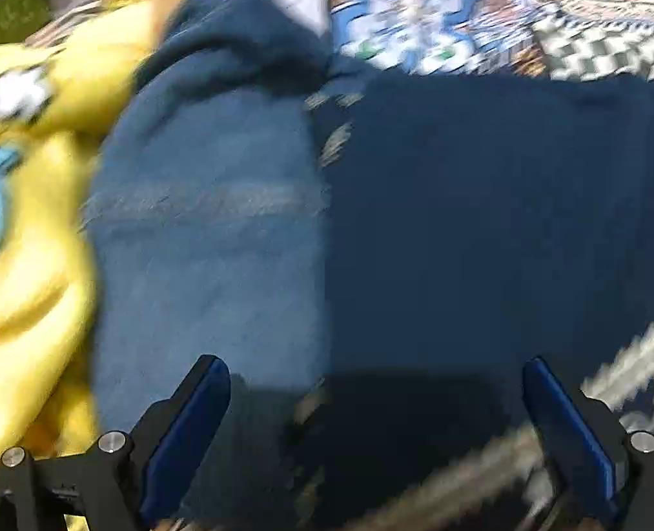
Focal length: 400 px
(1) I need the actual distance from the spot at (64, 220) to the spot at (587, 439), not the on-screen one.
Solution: Roughly 7.3 in.
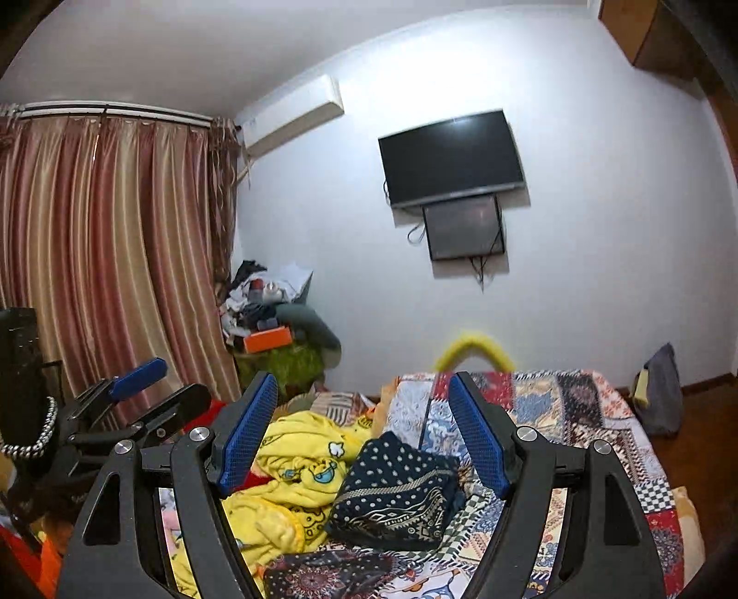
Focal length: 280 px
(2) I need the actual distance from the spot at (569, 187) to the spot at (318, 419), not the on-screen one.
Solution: Roughly 58.6 in.
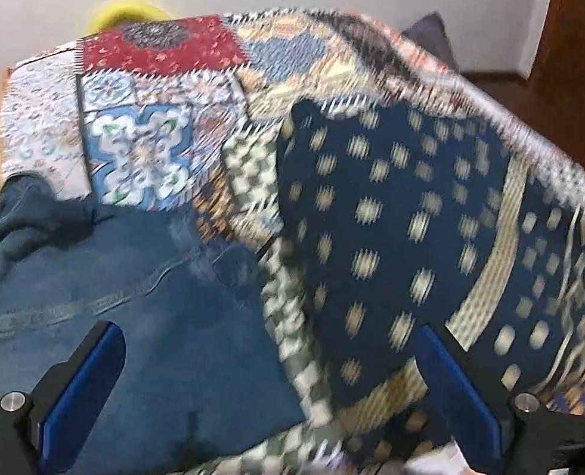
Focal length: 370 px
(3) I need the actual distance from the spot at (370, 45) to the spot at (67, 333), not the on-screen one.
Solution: Roughly 21.6 in.
